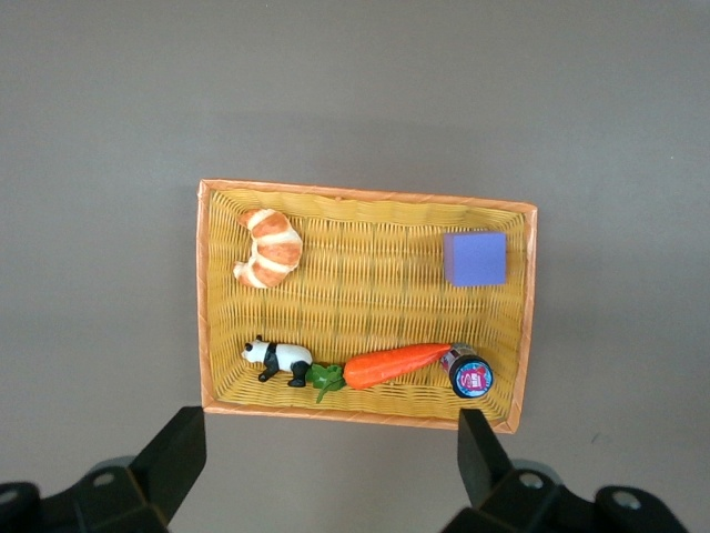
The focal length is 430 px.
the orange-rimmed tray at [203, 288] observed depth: 51.0 cm
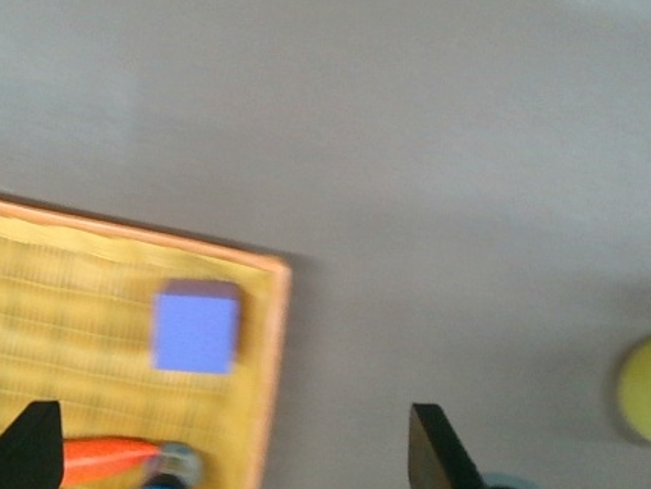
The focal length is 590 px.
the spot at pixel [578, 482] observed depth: 58.4 cm
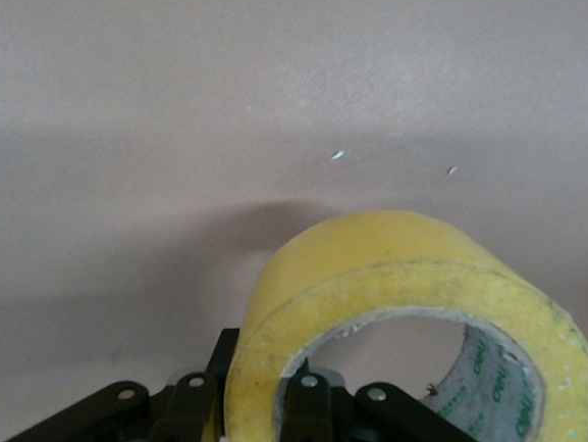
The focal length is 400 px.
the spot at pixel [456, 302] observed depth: 10.6 cm
